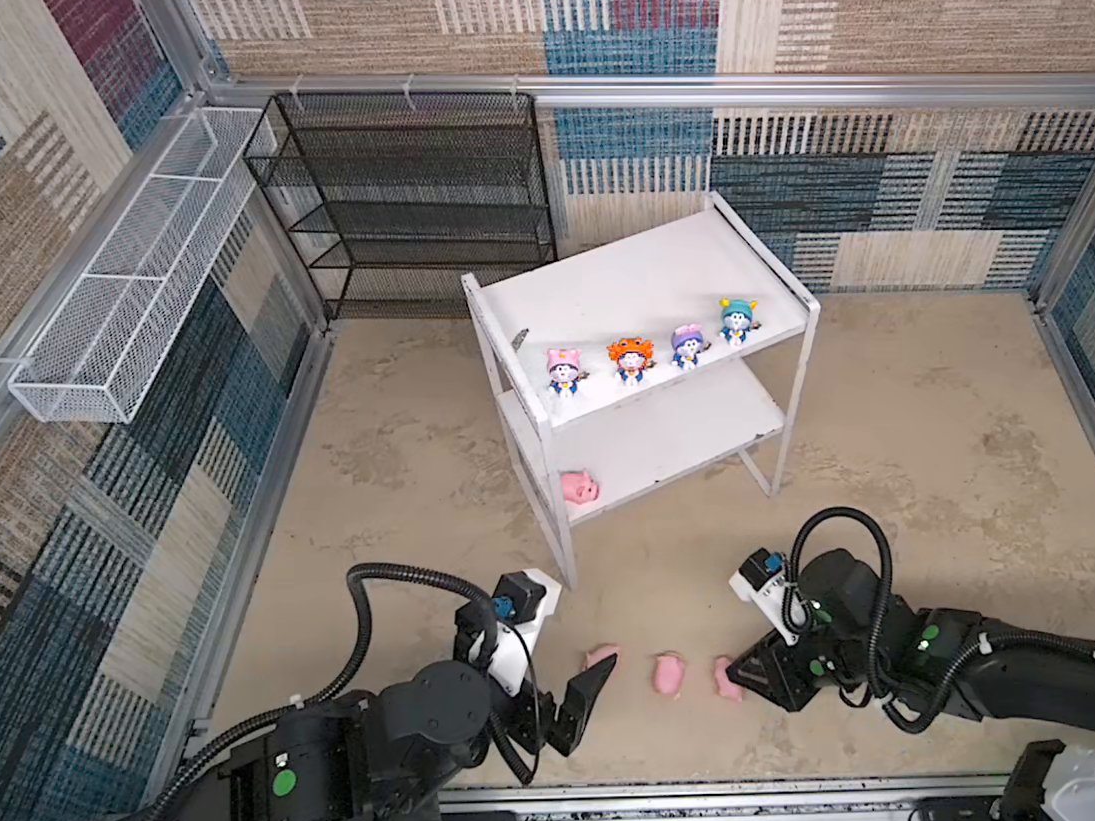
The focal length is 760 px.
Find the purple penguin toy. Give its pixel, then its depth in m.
(687, 341), 0.681 m
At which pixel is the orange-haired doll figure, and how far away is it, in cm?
(631, 356), 67.1 cm
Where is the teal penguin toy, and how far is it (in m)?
(737, 316), 0.701 m
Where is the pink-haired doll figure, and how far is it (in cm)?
(563, 372), 66.4 cm
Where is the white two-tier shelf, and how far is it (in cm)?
(635, 358), 67.2 cm
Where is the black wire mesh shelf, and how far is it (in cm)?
(388, 201), 111.9 cm
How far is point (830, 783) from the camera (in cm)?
81.3
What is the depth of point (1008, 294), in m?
1.25
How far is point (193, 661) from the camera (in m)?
0.93
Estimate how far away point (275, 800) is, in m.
0.49
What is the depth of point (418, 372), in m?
1.16
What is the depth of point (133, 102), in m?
0.85
